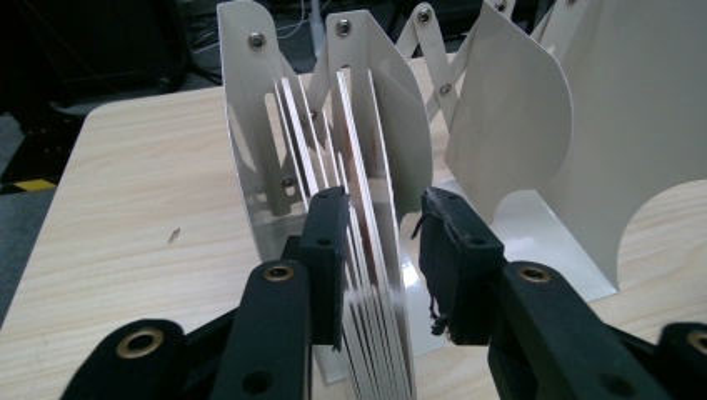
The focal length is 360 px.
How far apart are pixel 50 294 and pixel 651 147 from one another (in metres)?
0.413

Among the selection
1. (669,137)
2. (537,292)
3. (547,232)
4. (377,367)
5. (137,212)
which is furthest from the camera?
(137,212)

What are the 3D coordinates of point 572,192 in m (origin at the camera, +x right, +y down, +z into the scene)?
(0.169, -0.006, 0.278)

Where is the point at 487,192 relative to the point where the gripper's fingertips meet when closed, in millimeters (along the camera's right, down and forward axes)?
(88, -13, 149)

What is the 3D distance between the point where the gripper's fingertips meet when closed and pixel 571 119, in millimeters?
119

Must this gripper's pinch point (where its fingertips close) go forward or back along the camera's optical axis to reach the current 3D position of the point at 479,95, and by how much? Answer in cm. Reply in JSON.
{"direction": "forward", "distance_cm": 13.1}

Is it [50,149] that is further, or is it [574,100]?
[50,149]

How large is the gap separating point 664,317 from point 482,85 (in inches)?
7.86

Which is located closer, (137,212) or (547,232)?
(547,232)

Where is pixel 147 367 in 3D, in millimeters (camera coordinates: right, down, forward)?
(-30, 24, 52)

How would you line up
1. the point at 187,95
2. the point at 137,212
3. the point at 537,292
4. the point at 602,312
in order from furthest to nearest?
1. the point at 187,95
2. the point at 137,212
3. the point at 602,312
4. the point at 537,292

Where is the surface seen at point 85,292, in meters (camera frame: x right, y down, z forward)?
(-0.196, 0.068, 0.263)

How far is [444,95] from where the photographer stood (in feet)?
0.885

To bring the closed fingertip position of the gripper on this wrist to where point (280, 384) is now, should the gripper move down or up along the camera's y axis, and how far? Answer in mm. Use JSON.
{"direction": "down", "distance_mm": 17}

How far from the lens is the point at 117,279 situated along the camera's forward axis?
269 mm

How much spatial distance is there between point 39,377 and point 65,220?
132 mm

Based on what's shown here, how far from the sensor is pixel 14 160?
1.128 meters

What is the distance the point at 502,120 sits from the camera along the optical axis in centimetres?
22.6

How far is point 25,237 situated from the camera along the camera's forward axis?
1.017 metres

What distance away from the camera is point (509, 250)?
28.0 centimetres

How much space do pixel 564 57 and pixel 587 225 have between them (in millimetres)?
124

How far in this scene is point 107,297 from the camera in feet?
0.852

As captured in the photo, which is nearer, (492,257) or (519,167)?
(492,257)

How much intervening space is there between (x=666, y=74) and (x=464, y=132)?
119 millimetres

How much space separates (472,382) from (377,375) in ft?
0.363

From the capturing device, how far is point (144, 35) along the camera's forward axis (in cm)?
127.5

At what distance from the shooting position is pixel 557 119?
0.589 ft
